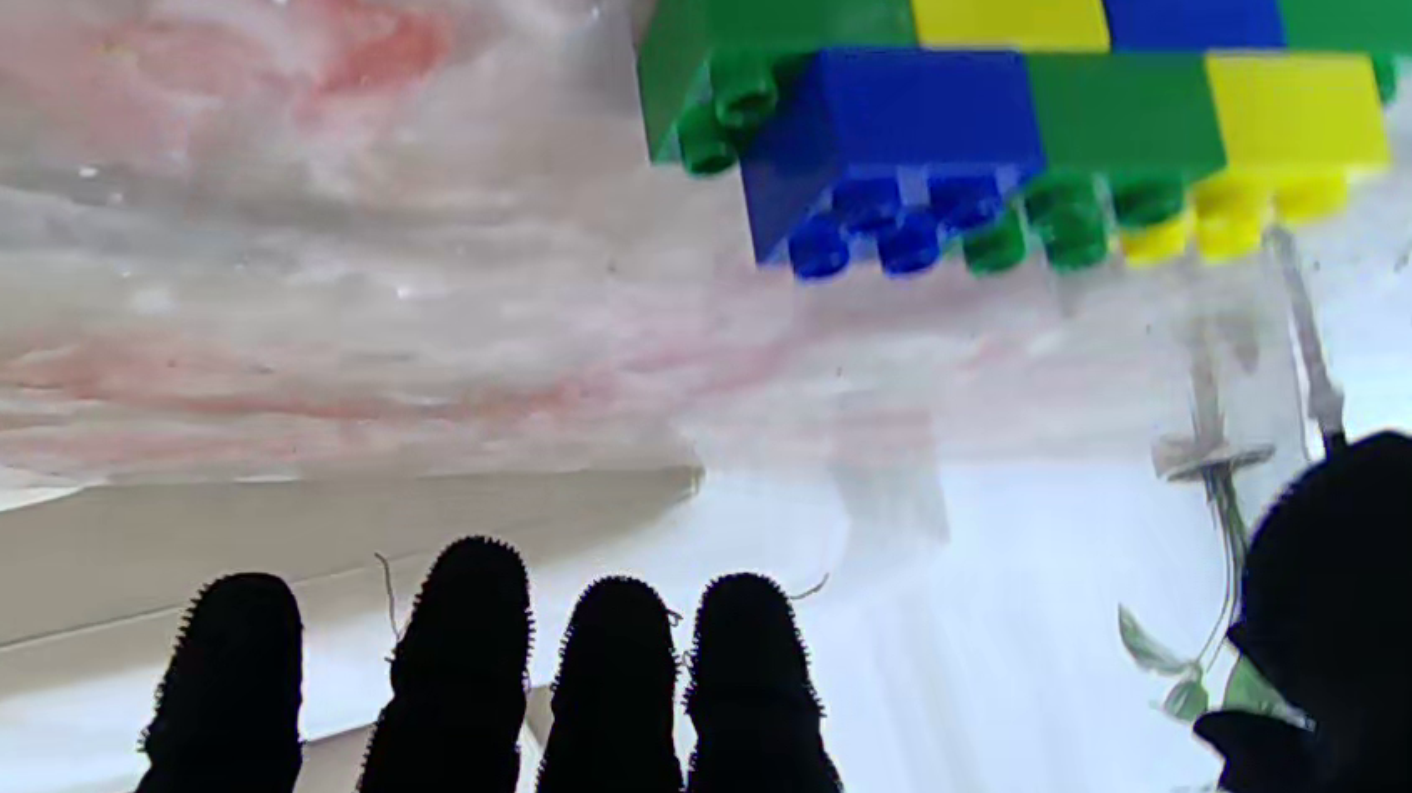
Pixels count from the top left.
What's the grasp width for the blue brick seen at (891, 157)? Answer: Approx. 4.3 cm.
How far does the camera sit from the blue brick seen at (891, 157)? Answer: Approx. 12.3 cm.
